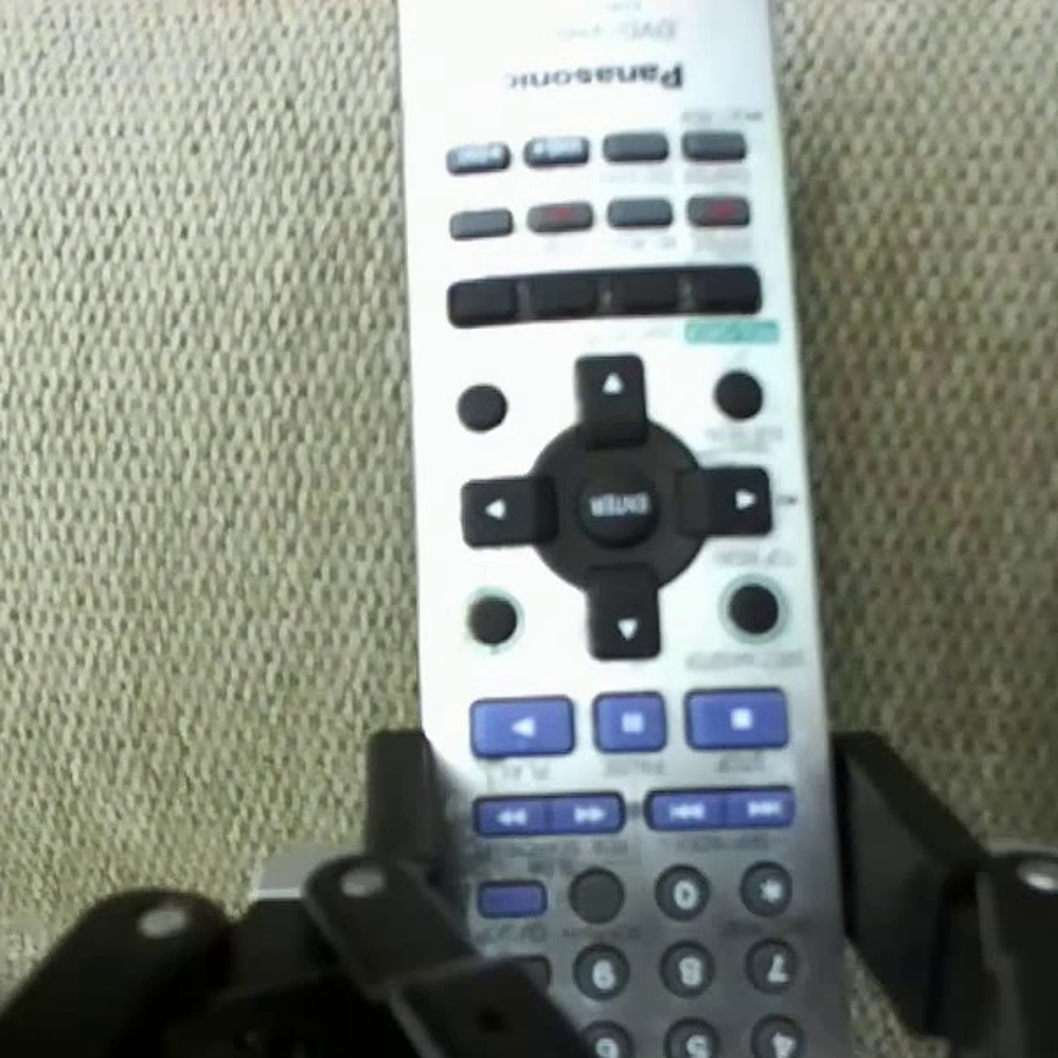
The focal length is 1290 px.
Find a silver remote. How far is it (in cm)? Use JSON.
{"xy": [610, 471], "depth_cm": 16.9}
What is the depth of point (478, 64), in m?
0.18
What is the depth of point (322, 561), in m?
0.21
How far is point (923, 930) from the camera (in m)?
0.13
